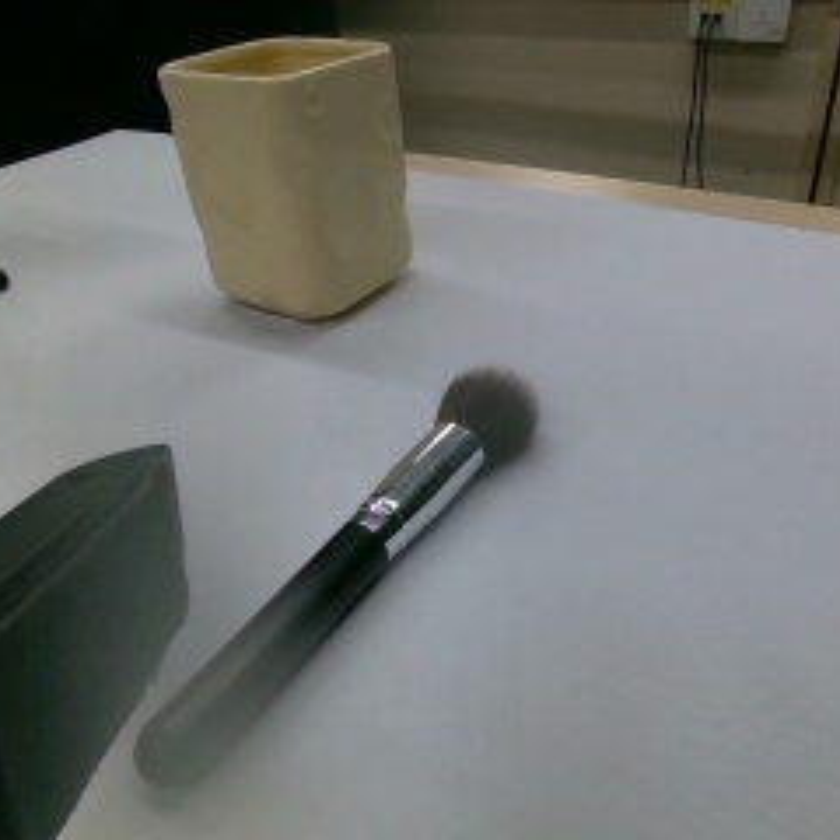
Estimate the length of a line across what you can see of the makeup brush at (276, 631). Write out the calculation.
True size ~ 15.5 cm
Endpoints: (141, 770), (521, 382)
Size in pixels = sqrt((521 - 141)**2 + (770 - 382)**2) = 543 px
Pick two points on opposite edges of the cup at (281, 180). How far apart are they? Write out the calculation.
True size ~ 9.9 cm
Endpoints: (190, 202), (405, 152)
Size in pixels = sqrt((405 - 190)**2 + (202 - 152)**2) = 221 px
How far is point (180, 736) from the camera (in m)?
0.17
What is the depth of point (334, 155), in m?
0.32
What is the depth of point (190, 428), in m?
0.29
